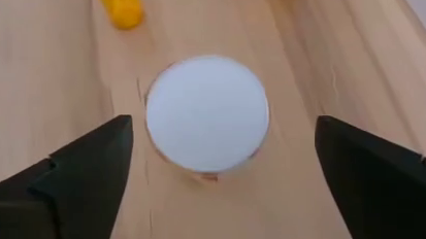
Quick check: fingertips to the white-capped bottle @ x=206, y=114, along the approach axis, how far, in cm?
Estimated 1.1cm.
